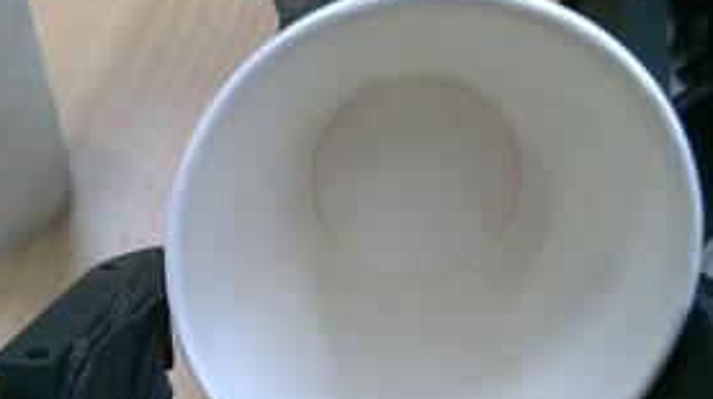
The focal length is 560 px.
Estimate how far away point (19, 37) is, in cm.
15.0
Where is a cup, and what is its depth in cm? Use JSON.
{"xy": [433, 238], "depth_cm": 10.6}
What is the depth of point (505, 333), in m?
0.092
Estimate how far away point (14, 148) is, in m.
0.169
